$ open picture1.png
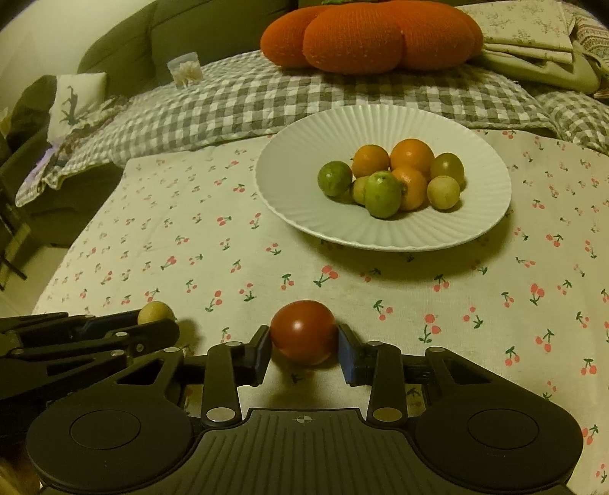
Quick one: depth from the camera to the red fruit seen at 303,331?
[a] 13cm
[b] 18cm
[a]
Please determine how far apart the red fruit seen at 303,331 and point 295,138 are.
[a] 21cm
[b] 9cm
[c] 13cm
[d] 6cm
[a]
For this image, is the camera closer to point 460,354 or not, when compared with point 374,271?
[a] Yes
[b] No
[a]
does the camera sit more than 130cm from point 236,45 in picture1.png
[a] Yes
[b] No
[b]
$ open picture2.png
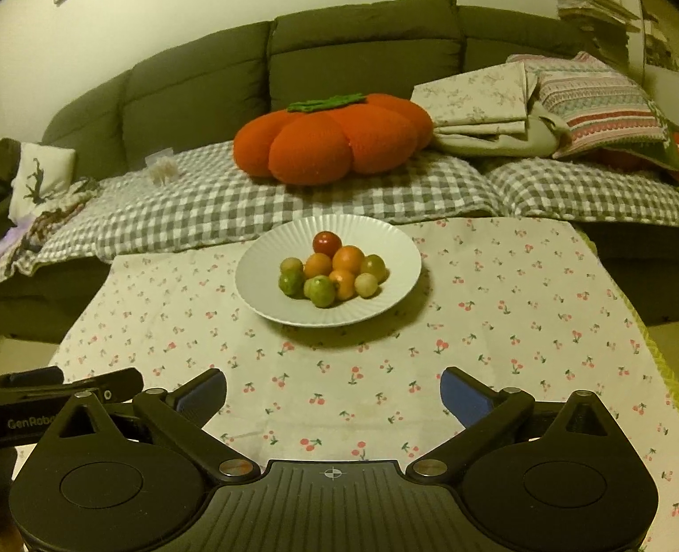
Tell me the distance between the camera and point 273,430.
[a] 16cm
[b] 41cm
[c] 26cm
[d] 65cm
[c]
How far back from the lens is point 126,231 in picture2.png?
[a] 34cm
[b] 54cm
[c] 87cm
[b]
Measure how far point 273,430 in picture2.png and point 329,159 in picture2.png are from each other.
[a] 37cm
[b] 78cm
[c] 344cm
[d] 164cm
[a]
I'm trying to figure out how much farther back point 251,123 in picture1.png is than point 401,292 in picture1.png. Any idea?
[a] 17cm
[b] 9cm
[a]
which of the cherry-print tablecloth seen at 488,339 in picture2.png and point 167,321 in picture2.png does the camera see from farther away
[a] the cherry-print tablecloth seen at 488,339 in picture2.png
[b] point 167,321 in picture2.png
[b]
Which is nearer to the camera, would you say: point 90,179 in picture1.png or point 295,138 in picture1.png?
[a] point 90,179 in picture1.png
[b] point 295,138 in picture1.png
[b]
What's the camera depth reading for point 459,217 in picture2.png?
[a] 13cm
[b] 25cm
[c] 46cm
[c]
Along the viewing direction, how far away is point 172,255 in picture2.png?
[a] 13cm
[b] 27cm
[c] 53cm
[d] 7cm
[c]
